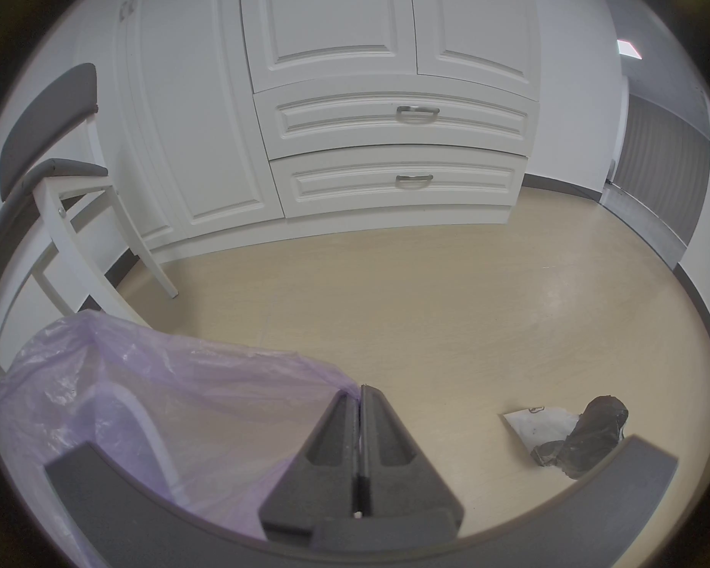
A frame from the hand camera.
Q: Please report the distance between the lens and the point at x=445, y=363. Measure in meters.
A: 0.31 meters
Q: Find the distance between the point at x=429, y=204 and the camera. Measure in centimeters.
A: 57 centimeters
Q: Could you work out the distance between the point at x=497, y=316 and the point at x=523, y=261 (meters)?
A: 0.26 meters
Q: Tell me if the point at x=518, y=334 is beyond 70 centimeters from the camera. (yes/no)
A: no
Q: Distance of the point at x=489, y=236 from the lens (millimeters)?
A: 572 millimeters
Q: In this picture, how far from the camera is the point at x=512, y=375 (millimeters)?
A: 268 millimeters
